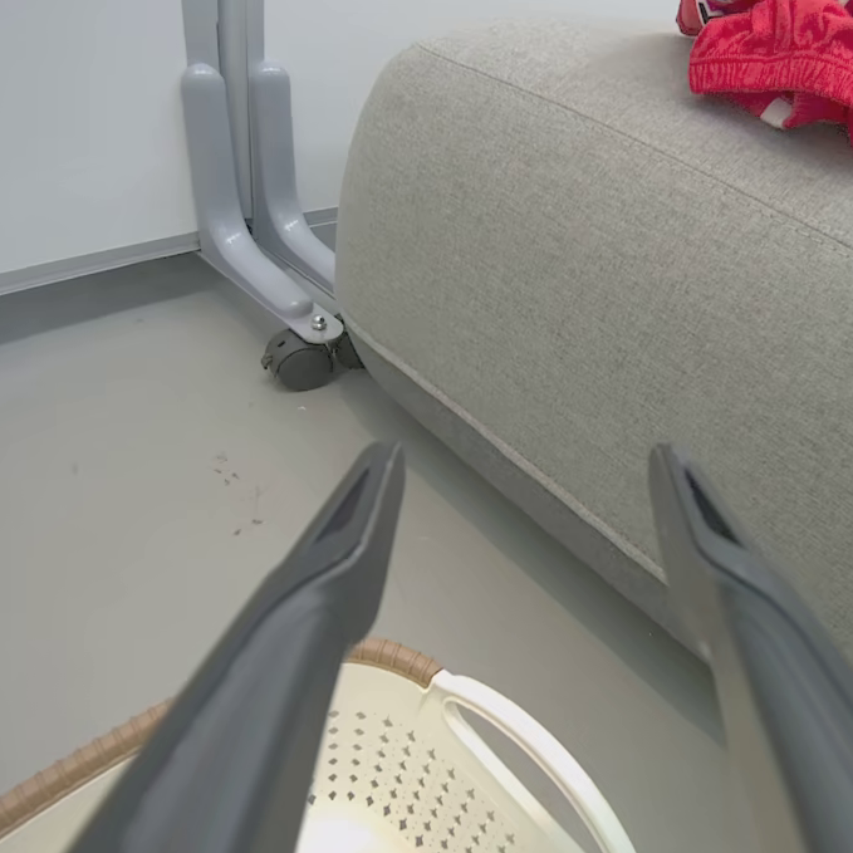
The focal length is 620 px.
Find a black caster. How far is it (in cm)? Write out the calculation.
Location: (299, 362)
Opposite edges: (265, 349), (331, 377)
Size in pixels = sqrt((331 - 265)**2 + (377 - 349)**2) = 72 px
Actual size ~ 6.5 cm
Distance = focal length * actual size / size in pixels = 620 * 6.5 / 72 = 56.0 cm
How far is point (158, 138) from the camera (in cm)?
54.5
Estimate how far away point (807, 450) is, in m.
0.29
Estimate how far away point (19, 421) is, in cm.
49.4
